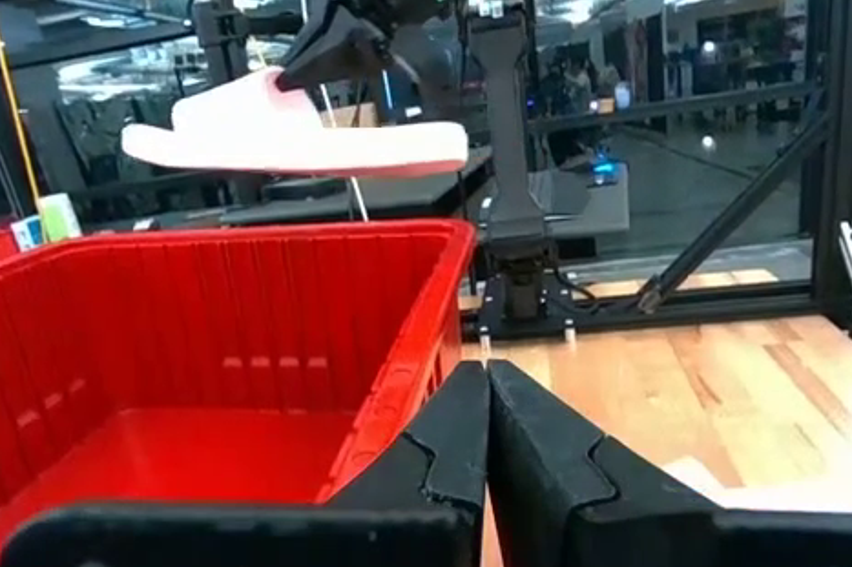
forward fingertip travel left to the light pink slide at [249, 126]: 13.5 inches
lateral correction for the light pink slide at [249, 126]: Left
